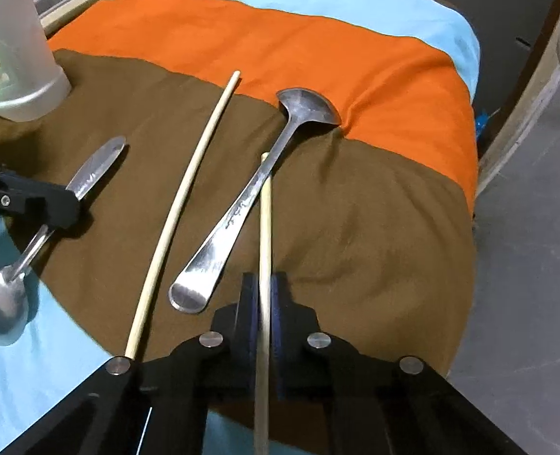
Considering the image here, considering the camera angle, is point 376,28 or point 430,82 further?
point 376,28

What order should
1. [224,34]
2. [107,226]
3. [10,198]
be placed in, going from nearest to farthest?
1. [10,198]
2. [107,226]
3. [224,34]

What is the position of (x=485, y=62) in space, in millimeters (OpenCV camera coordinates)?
(799, -598, 800)

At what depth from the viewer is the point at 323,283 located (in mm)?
126

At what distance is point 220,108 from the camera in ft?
0.557

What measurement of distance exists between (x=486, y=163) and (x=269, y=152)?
38.80 inches

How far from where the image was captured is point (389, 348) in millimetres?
115

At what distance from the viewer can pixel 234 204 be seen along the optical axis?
0.138m

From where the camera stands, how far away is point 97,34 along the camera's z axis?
0.785 feet

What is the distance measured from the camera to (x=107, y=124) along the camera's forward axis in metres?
0.165

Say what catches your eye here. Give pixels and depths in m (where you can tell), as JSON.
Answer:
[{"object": "chopstick", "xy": [265, 229], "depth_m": 0.132}, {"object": "ladle", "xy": [252, 190], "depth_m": 0.142}, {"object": "brown cloth", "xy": [360, 229], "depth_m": 0.141}, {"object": "cup", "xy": [15, 60]}, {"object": "spoon", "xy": [20, 263], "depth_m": 0.106}, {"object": "orange cloth", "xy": [262, 31], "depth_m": 0.228}]

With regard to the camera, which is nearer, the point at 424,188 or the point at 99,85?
the point at 424,188

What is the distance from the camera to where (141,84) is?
0.609 ft

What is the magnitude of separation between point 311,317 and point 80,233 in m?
0.117

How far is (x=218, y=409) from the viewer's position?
0.335 ft

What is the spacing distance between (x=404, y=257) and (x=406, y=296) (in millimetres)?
19

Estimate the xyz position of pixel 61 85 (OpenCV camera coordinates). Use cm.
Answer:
(-18.8, -11.9, 18.4)
